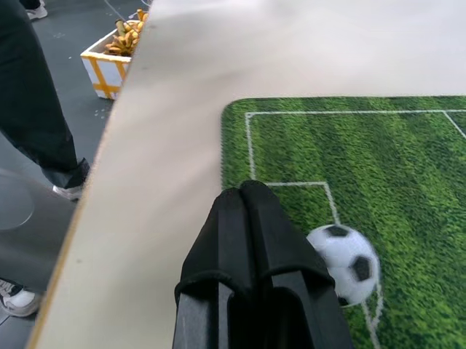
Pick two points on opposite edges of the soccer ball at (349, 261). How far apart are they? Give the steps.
Physical span ≈ 2.4 cm
Edges: (331, 225), (367, 297)
Span in pixels = sqrt((367 - 331)^2 + (297 - 225)^2) = 80 px
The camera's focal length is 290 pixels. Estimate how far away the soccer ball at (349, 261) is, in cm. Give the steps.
Distance from the camera = focal length * physical span / span in pixels = 290 * 2.4 / 80 = 8.7 cm
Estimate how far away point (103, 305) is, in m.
0.092
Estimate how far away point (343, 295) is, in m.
0.084
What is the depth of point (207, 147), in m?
0.139
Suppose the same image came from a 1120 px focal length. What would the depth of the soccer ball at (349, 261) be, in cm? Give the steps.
Distance from the camera = focal length * physical span / span in pixels = 1120 * 2.4 / 80 = 33.6 cm
